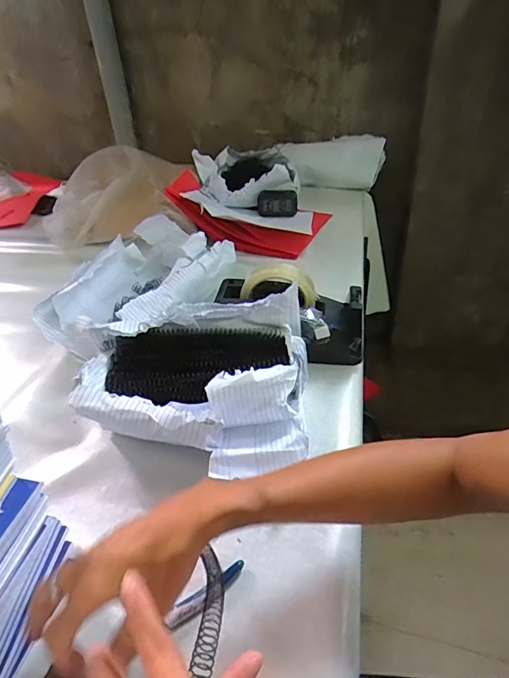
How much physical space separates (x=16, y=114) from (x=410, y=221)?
1.216 meters

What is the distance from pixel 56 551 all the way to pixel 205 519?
21.3cm

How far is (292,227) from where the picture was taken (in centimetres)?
103.9

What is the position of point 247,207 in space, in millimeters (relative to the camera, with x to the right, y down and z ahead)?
(-16, -308, 1035)

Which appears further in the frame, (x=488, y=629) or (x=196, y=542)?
(x=488, y=629)

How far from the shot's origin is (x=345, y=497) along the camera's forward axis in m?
0.336

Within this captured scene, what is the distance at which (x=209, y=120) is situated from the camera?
117.7cm

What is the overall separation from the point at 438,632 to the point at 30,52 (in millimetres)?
1849

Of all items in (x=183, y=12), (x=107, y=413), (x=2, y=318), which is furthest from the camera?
(x=183, y=12)

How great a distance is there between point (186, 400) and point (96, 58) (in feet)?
3.590

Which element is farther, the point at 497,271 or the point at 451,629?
the point at 497,271

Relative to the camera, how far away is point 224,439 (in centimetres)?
50.9

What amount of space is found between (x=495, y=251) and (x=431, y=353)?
36.9 cm

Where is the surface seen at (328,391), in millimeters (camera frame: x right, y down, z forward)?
(96, 68, 574)

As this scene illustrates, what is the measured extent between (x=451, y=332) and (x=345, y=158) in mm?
683

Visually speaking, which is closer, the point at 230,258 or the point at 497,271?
the point at 230,258

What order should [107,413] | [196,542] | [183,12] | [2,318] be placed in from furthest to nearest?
[183,12] → [2,318] → [107,413] → [196,542]

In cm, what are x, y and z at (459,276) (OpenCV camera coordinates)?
(61.3, -18.7, 132.1)

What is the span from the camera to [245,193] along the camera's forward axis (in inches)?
39.91

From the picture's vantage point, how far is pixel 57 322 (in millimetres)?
668

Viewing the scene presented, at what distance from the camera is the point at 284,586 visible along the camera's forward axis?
0.395 metres

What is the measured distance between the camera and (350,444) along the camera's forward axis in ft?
1.711

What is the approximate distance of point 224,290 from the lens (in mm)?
639
